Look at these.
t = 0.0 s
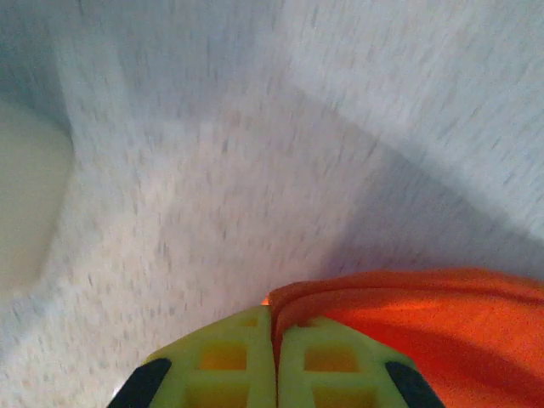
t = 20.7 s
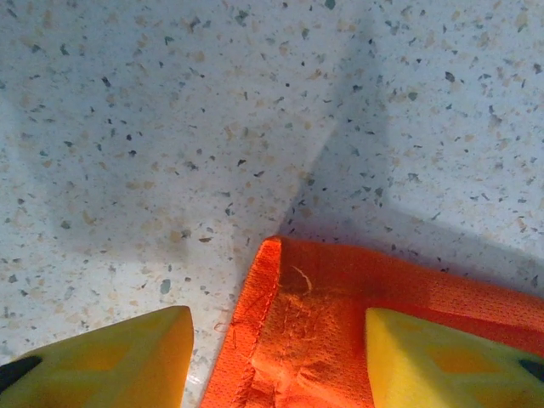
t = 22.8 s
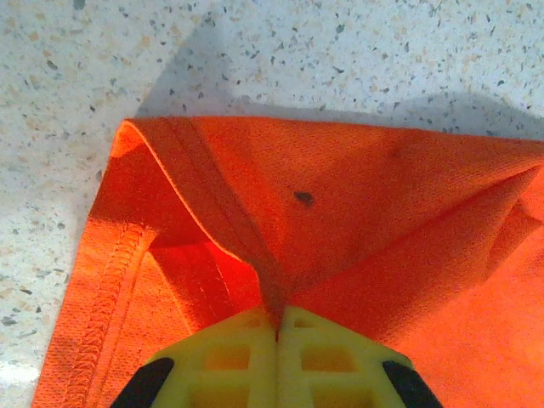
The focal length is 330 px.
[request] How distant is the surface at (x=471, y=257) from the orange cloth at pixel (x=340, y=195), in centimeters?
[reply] 6.4
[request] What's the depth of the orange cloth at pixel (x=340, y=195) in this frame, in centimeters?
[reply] 14.1
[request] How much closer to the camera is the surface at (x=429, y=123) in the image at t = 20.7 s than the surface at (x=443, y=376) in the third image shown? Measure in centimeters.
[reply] 7.5
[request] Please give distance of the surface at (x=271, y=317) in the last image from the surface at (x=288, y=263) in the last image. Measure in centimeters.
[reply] 5.6
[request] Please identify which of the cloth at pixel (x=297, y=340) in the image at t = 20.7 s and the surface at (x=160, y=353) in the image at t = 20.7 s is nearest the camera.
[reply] surface at (x=160, y=353) in the image at t = 20.7 s
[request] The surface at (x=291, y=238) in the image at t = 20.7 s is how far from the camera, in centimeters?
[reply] 10.9
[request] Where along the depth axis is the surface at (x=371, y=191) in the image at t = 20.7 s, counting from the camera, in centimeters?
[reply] 10.9
